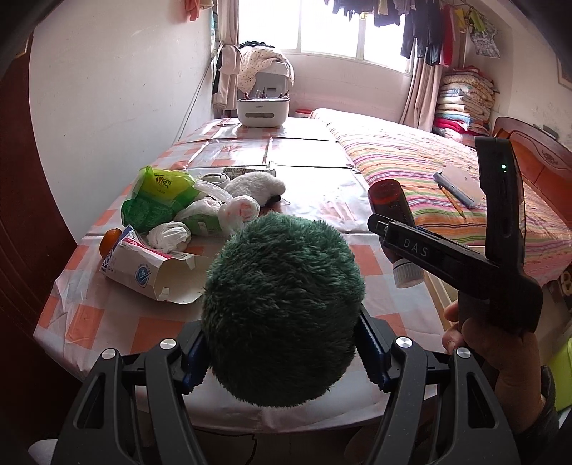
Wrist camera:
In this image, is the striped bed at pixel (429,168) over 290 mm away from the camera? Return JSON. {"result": true}
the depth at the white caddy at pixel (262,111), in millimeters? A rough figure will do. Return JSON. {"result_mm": 723}
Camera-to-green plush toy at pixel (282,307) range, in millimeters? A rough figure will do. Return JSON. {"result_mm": 75}
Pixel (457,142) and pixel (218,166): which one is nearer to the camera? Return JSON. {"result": "pixel (218,166)"}
